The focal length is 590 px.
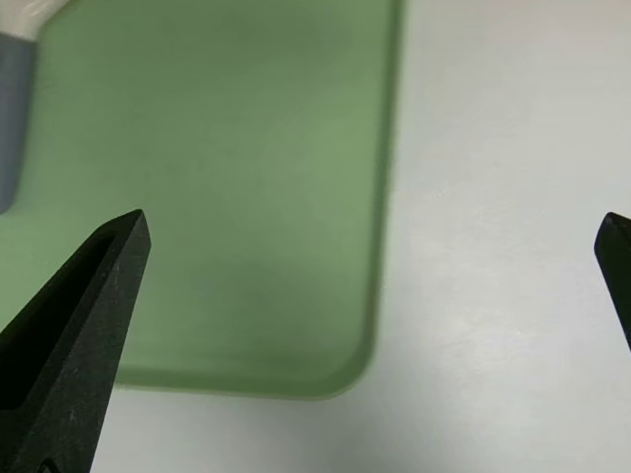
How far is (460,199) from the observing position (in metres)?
0.299

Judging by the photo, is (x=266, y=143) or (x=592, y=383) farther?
(x=592, y=383)

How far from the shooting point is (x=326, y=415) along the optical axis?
320mm

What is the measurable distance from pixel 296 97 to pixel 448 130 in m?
0.076

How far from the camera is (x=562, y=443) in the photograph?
0.322 m

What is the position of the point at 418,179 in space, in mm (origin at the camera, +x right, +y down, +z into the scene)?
(52, -28, 297)

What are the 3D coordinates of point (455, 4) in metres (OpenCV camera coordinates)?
(0.067, -0.110, 0.283)

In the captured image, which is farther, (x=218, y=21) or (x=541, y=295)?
(x=541, y=295)

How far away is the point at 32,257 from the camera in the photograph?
0.304 metres

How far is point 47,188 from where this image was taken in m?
0.298

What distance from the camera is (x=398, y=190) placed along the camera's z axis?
0.298 m

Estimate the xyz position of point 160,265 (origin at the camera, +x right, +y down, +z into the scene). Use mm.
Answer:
(-80, 15, 304)

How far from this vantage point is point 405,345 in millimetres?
313

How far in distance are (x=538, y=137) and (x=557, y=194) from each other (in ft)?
0.100

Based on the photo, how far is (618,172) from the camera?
0.295 m

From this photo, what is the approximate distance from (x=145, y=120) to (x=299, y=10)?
9.1 cm

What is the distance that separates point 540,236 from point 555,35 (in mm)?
98

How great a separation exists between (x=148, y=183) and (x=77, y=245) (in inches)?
1.96

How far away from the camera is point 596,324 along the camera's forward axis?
309 mm

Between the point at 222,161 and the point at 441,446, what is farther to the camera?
the point at 441,446

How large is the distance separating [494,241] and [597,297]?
0.208ft
